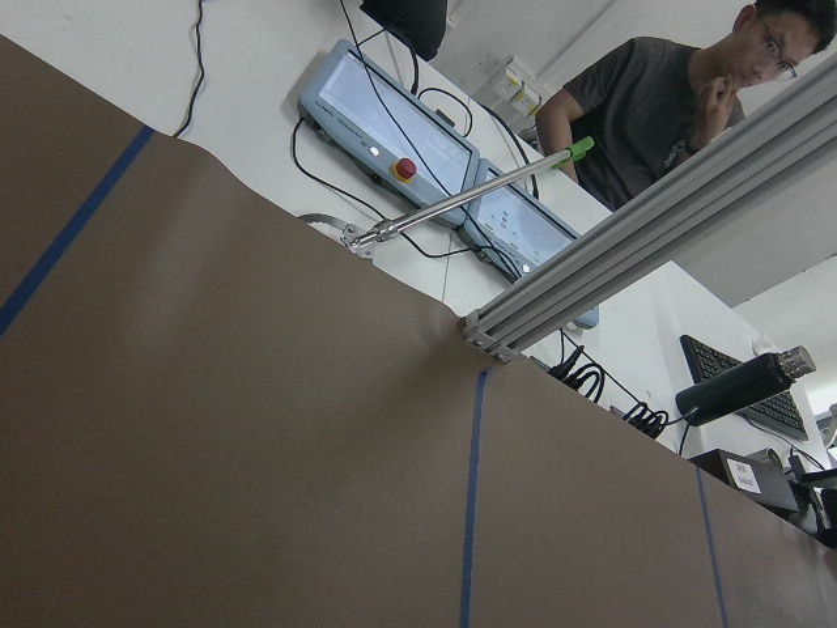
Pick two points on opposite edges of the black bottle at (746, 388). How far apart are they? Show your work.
Actual size ≈ 6.8 cm
Opposite edges: (737, 365), (752, 402)
Size in pixels = √((752 − 737)² + (402 − 365)²) = 40 px
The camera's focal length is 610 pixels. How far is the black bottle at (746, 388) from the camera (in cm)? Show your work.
Depth = focal length × actual size / size in pixels = 610 × 6.8 / 40 = 103.7 cm
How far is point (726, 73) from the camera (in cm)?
150.5
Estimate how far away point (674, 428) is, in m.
1.074
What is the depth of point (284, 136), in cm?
81.0
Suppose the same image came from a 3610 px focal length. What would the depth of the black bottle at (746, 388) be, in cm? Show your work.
Depth = focal length × actual size / size in pixels = 3610 × 6.8 / 40 = 613.7 cm
